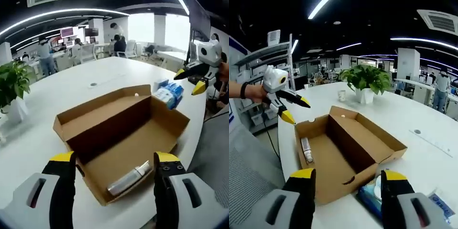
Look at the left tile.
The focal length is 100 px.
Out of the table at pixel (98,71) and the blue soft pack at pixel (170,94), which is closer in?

Going with the blue soft pack.

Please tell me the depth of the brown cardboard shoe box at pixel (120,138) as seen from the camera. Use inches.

Roughly 11.8 in from the viewpoint.

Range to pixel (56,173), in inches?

Roughly 2.5 in from the viewpoint.

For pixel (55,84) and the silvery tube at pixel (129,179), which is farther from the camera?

pixel (55,84)

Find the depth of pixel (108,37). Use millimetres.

Roughly 4663 mm.

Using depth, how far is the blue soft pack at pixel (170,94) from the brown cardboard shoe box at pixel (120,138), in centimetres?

Around 26.4 cm.

